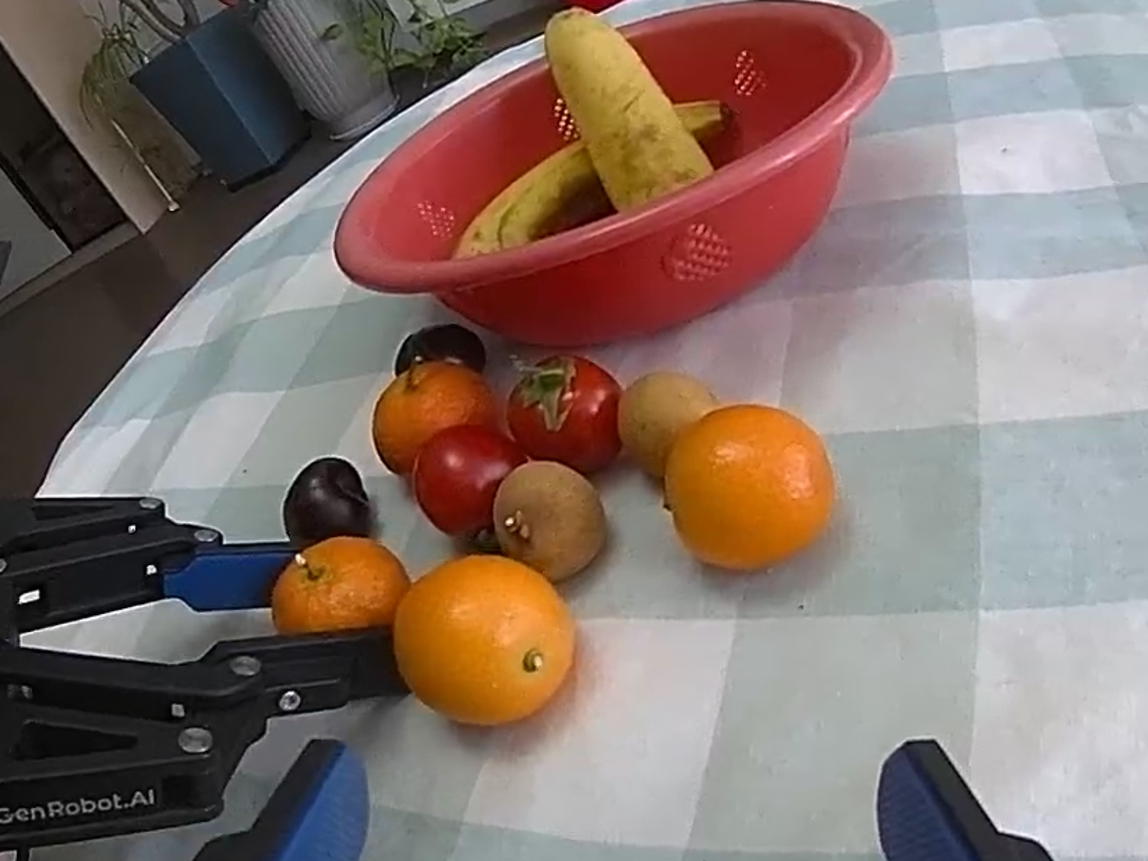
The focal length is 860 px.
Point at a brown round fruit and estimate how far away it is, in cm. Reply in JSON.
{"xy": [547, 521], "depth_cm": 19.8}
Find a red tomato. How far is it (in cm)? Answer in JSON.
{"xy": [562, 413], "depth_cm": 21.1}
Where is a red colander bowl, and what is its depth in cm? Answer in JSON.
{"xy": [795, 73], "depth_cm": 27.5}
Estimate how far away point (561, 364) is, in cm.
21.5
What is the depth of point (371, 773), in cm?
19.7
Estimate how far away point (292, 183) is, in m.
2.168
